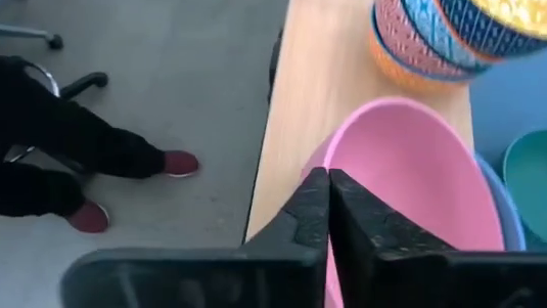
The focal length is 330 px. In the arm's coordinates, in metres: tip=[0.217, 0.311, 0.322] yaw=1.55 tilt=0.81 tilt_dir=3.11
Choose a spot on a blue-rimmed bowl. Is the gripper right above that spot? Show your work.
Blue-rimmed bowl: pixel (505, 31)
Where the gripper would land: (302, 256)
Error right in the picture ~ 0.117 m
Error up in the picture ~ 0.109 m
Picture right, in the arm's axes = (cos(yaw), sin(yaw)) = (cos(1.55), sin(1.55)) = (0.021, 1.000)
Picture up, in the arm's axes = (-sin(yaw), cos(yaw)) = (-1.000, 0.021)
Move = error right * picture right + error up * picture up = 0.117 * (0.021, 1.000) + 0.109 * (-1.000, 0.021) = (-0.107, 0.119) m
Goal = tip + move = (0.217, 0.311) + (-0.107, 0.119) = (0.110, 0.430) m
Length of the move = sqrt((-0.107)**2 + 0.119**2) = 0.160 m
Lined up (within 0.02 m)? 0.160 >= 0.02, so no
